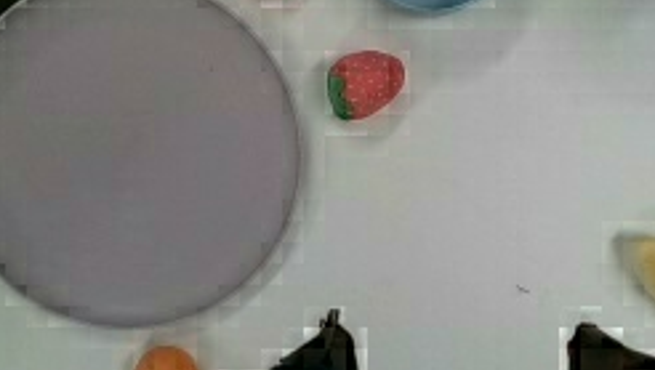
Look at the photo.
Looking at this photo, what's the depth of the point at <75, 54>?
Somewhere near 20.8 in.
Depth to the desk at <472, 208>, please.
It's roughly 21.5 in from the lens.
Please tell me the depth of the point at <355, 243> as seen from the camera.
It's 21.3 in away.
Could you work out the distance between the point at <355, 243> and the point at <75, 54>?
They're about 8.6 in apart.
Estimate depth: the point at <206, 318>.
Roughly 20.9 in from the viewpoint.
